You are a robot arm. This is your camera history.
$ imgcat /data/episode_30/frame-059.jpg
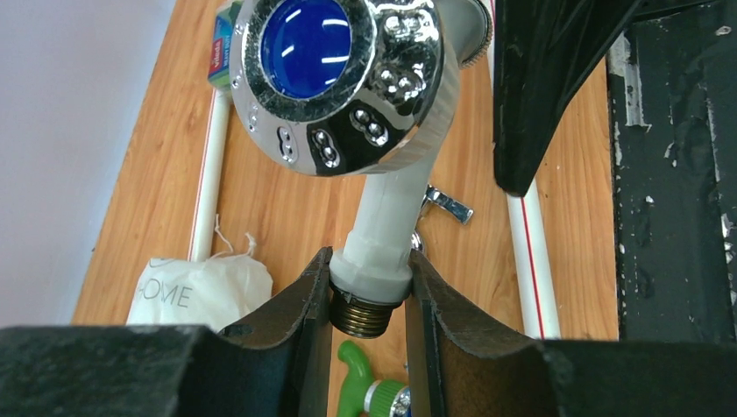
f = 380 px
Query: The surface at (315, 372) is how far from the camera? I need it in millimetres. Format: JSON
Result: {"answer_mm": 84}
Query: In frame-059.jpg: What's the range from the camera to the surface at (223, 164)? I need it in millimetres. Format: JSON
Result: {"answer_mm": 527}
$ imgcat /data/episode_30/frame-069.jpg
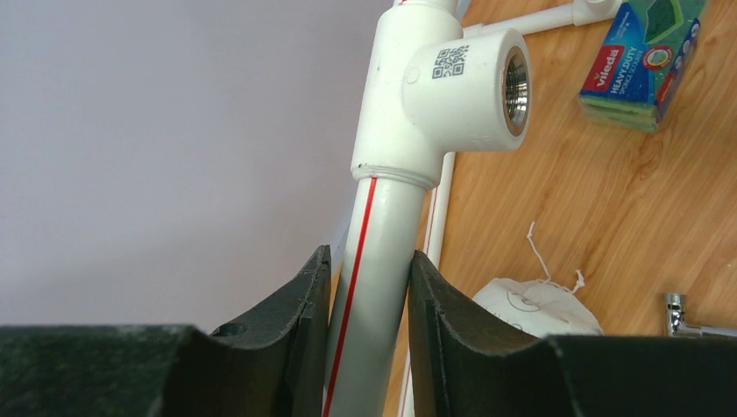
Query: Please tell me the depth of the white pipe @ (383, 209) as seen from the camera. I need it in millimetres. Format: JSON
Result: {"answer_mm": 124}
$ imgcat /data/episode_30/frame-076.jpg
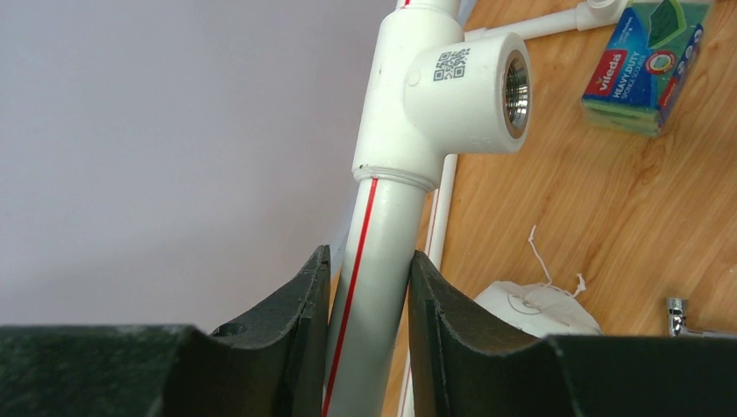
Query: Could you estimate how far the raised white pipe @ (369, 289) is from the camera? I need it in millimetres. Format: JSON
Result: {"answer_mm": 123}
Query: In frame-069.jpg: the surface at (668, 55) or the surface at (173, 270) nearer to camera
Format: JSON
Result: {"answer": "surface at (668, 55)"}
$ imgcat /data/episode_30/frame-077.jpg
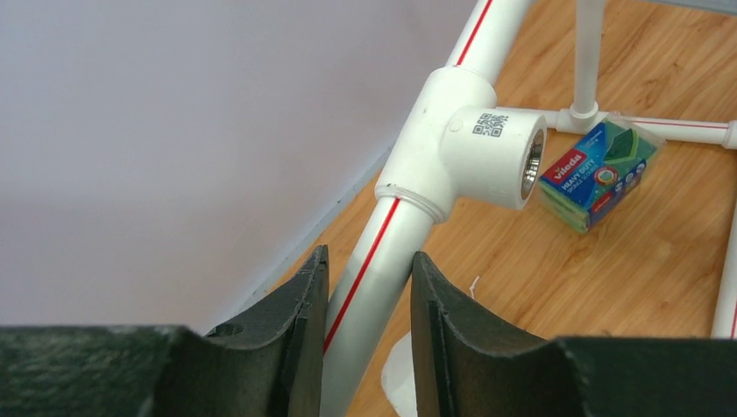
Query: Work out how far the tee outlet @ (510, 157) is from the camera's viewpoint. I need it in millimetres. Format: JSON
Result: {"answer_mm": 137}
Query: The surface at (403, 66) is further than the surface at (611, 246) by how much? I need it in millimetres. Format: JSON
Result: {"answer_mm": 174}
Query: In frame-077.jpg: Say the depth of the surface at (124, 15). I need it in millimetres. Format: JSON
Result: {"answer_mm": 383}
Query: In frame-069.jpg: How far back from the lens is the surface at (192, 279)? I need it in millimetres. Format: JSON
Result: {"answer_mm": 534}
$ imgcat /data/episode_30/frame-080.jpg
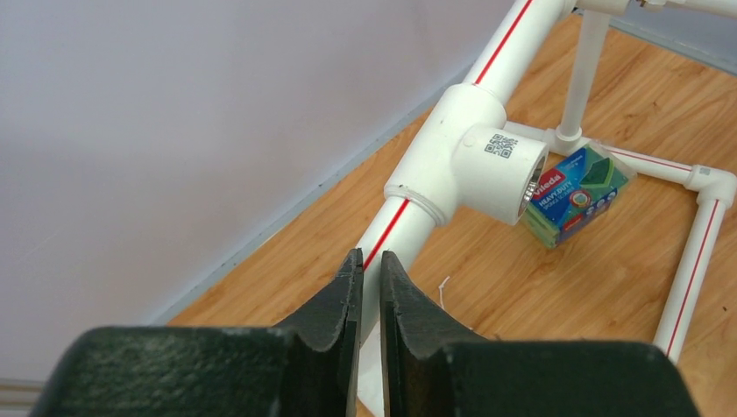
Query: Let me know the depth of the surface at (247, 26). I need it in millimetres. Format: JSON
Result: {"answer_mm": 461}
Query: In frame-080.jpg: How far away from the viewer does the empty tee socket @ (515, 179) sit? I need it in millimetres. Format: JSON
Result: {"answer_mm": 149}
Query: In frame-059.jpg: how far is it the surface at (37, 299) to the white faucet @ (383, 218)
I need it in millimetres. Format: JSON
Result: {"answer_mm": 684}
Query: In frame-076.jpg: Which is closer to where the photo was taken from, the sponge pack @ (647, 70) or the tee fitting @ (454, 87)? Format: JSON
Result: {"answer": "tee fitting"}
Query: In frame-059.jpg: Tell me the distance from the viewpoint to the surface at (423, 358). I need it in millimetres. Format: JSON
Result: {"answer_mm": 92}
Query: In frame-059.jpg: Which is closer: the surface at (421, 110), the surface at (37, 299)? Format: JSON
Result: {"answer": "surface at (421, 110)"}
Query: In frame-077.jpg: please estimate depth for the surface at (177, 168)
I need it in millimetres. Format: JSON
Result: {"answer_mm": 493}
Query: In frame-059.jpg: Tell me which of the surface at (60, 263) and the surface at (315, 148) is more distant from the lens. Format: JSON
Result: {"answer": "surface at (60, 263)"}
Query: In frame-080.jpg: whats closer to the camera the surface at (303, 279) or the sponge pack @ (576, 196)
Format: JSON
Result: {"answer": "sponge pack @ (576, 196)"}
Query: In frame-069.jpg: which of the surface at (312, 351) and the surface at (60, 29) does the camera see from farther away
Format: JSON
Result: {"answer": "surface at (60, 29)"}
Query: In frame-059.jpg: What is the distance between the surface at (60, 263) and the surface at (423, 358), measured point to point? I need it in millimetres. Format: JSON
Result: {"answer_mm": 703}
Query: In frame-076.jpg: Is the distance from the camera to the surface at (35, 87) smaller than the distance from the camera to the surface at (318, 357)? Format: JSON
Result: {"answer": false}
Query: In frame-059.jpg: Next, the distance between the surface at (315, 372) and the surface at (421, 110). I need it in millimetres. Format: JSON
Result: {"answer_mm": 64}
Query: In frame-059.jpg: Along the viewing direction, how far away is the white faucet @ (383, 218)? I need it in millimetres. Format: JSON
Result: {"answer_mm": 113}
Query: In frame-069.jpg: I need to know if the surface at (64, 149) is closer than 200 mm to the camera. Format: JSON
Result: {"answer": false}
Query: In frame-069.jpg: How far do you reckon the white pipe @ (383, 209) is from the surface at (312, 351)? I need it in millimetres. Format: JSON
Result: {"answer_mm": 63}
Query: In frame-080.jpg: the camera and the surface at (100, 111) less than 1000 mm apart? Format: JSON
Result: {"answer": true}
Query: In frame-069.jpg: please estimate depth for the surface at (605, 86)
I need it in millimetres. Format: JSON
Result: {"answer_mm": 395}
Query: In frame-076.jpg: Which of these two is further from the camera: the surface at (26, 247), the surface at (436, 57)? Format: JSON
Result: {"answer": "surface at (26, 247)"}
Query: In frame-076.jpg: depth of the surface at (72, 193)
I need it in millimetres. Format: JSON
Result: {"answer_mm": 404}
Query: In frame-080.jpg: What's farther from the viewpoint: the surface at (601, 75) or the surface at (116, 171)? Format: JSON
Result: {"answer": "surface at (601, 75)"}
